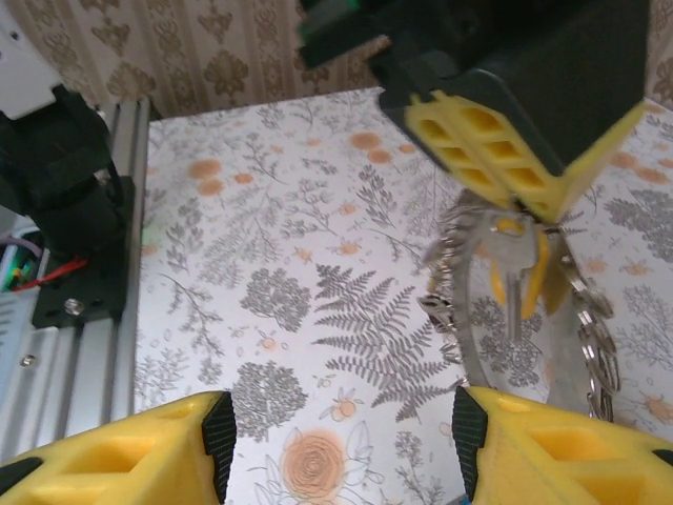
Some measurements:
Is the surface at 586,215 nearer the camera than the surface at 547,145 is? True or false?
False
Is the surface at 314,485 nearer the camera than the surface at 350,193 is? True or false?
True
Is the surface at 35,376 nearer the camera than the surface at 513,409 is? True or false?
False
